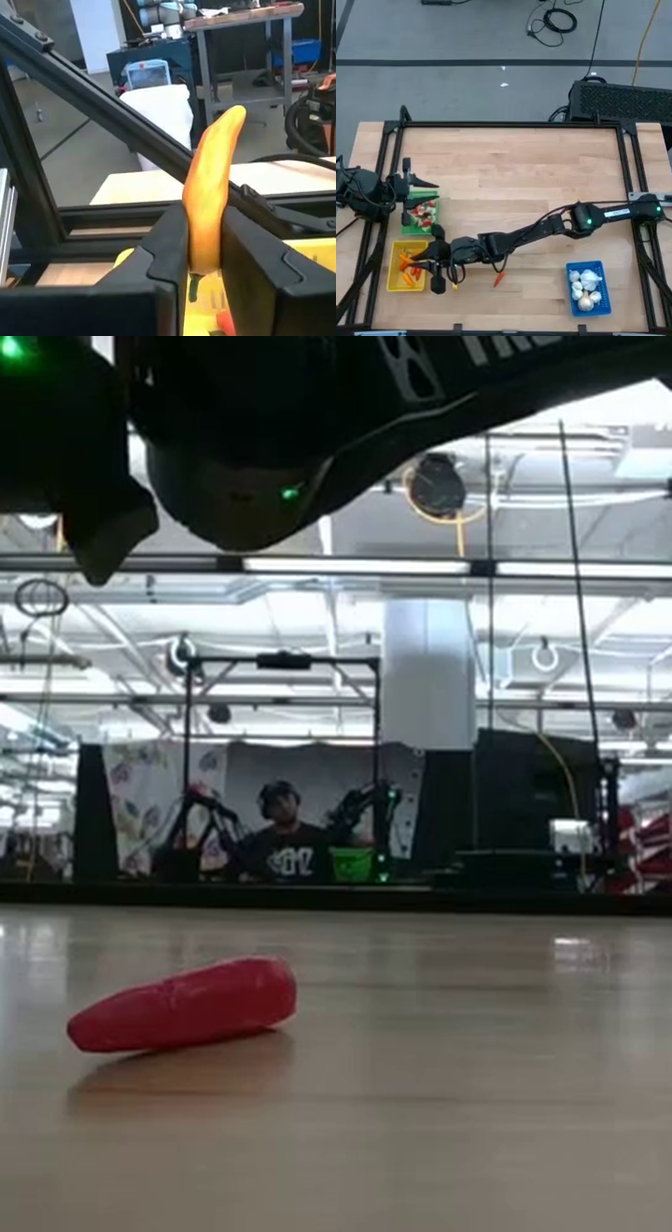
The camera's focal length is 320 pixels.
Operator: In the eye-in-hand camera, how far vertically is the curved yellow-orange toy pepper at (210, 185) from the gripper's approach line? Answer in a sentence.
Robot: In the eye-in-hand camera, the up/down gap between the gripper's aim and the curved yellow-orange toy pepper at (210, 185) is 1.4 cm up.
